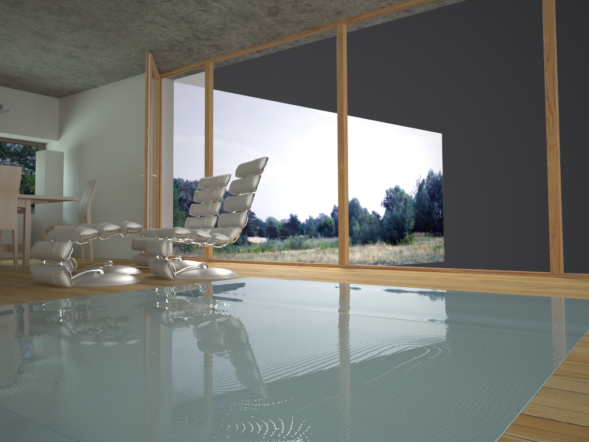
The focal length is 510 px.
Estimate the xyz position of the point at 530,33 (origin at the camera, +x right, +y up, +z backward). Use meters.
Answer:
(1.87, 1.36, -4.04)

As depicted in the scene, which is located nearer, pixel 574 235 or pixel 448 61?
pixel 574 235

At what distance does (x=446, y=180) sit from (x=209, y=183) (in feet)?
8.28

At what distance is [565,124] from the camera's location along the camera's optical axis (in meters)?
3.87

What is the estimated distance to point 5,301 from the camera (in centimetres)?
268

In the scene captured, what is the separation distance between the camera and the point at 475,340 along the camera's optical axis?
167 cm

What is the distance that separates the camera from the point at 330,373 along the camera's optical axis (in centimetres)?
129

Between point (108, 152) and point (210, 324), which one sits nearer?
point (210, 324)

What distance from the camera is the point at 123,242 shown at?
22.5ft

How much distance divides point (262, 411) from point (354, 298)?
5.73 ft

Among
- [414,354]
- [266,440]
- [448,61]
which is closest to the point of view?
[266,440]

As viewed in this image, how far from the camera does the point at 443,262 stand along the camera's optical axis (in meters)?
4.39

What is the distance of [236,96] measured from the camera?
19.4 feet

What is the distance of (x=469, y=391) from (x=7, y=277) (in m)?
4.05

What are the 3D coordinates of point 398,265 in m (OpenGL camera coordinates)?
(0.95, -0.54, -4.63)

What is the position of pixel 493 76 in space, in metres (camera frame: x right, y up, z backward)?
(1.64, 1.06, -4.20)

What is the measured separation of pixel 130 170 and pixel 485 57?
4.64 m

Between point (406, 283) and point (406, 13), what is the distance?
260 cm

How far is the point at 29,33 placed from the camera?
17.6 ft

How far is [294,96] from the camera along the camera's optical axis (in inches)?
213

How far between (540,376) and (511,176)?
3122 millimetres

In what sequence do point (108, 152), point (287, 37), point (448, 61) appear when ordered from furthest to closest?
point (108, 152), point (287, 37), point (448, 61)

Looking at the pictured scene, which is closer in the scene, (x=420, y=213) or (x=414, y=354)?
(x=414, y=354)
